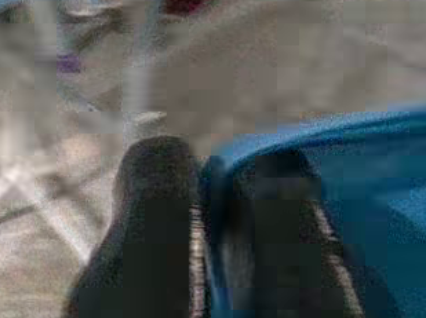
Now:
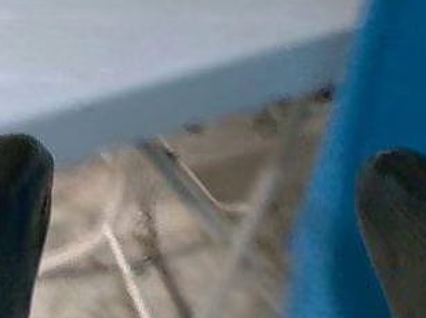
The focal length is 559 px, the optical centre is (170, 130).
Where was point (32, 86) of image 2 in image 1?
out of view
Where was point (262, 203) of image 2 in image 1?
[137, 86]
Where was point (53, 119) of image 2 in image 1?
out of view
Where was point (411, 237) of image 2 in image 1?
on the gripper
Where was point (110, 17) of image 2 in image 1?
out of view
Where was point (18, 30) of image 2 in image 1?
out of view
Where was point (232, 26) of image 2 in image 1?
out of view
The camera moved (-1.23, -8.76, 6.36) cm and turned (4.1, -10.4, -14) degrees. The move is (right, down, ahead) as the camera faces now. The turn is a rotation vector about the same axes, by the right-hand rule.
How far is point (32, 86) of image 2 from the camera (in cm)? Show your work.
Match in image 1: out of view, so can't triangulate
Estimated depth ≈ 37.4 cm
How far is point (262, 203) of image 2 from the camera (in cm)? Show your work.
Match in image 1: (137, 86)
Lens distortion: small
With the camera's turn undone = (137, 86) rotated by (-4.1, 10.4, 14) degrees = (245, 131)
Disparity in y = 131 - 203 = -72 px
Pixels from centre = 131 - 130 = 1 px
Depth = (focal length · move down - pixels from centre · move ahead) / disparity = (559 · (-8.76) - 1 · 6.36) / (-72) = (-4896.84 - 6.36) / (-72) = -4903.2 / (-72) = 68.1 cm
